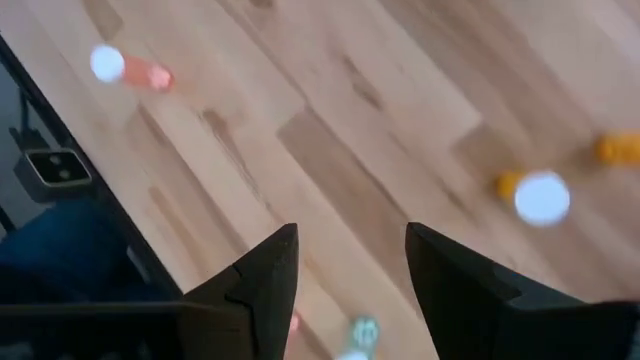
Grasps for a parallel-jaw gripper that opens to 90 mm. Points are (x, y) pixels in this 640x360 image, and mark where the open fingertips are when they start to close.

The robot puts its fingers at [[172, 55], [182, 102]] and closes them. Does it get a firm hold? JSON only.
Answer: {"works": false, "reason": "misses"}

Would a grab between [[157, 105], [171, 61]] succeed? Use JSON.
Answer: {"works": false, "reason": "misses"}

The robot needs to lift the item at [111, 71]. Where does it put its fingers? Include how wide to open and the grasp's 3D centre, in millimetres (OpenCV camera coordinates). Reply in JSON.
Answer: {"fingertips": [[131, 98], [139, 43]], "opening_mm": 46, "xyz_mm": [-163, -94, 273]}

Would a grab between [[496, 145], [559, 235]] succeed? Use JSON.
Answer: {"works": true}

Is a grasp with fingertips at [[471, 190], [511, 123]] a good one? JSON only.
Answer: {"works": false, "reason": "slips"}

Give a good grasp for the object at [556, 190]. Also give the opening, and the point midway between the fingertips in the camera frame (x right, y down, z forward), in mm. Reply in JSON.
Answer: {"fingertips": [[504, 223], [547, 157]], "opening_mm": 49, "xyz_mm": [126, 6, 204]}

